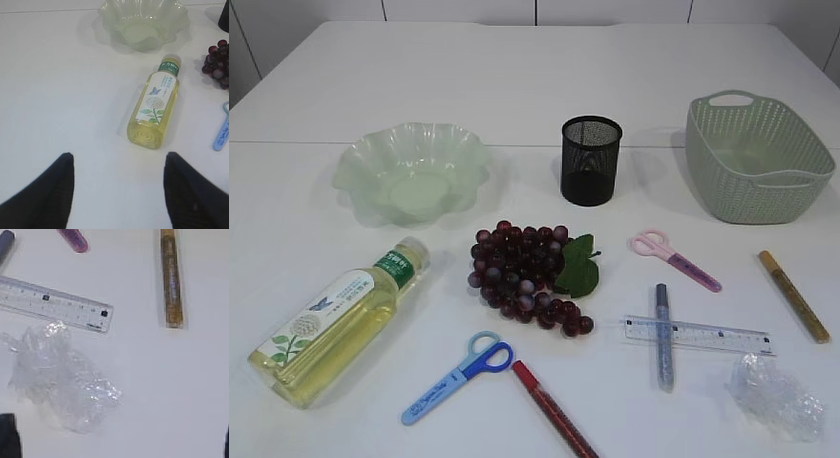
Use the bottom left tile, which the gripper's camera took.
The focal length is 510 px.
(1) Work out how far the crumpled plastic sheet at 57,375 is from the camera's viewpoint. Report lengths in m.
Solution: 0.39 m
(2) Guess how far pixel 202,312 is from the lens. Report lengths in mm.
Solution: 431 mm
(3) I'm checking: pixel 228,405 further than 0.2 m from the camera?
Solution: yes
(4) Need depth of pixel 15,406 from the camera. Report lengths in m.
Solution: 0.37 m
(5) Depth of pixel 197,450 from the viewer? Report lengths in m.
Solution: 0.36 m
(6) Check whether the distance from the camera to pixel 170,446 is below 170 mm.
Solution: no
